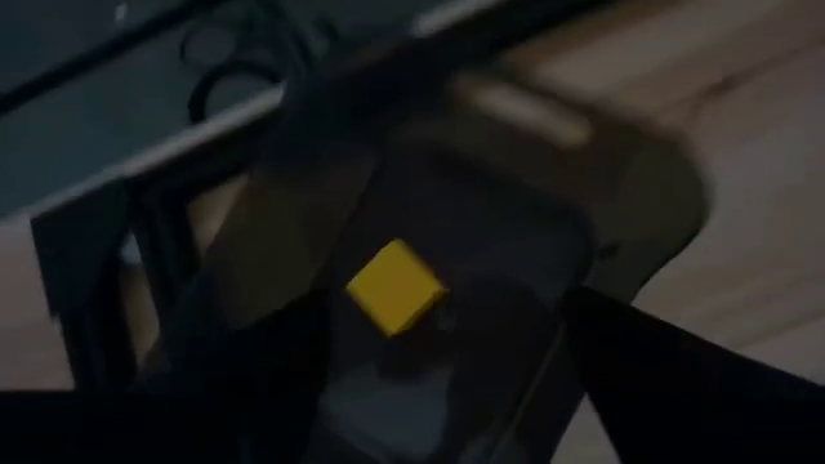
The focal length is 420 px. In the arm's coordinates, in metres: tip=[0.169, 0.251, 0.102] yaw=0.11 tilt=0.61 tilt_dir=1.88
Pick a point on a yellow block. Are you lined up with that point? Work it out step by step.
Yellow block: pixel (393, 289)
Going straight down, the gripper lands at: (465, 324)
Offset right in the image ≈ -0.029 m
Offset up in the image ≈ 0.013 m
Image right, in the arm's axes = (cos(yaw), sin(yaw)) = (cos(0.11), sin(0.11)) = (0.994, 0.110)
Image up, in the arm's axes = (-sin(yaw), cos(yaw)) = (-0.110, 0.994)
Move = offset right * image right + offset up * image up = -0.029 * (0.994, 0.110) + 0.013 * (-0.110, 0.994) = (-0.030, 0.010) m
New position = tip + move = (0.169, 0.251) + (-0.030, 0.010) = (0.139, 0.261) m
Length of the move = sqrt((-0.030)^2 + 0.010^2) = 0.032 m
Lined up (within 0.02 m)? 0.032 >= 0.02, so no
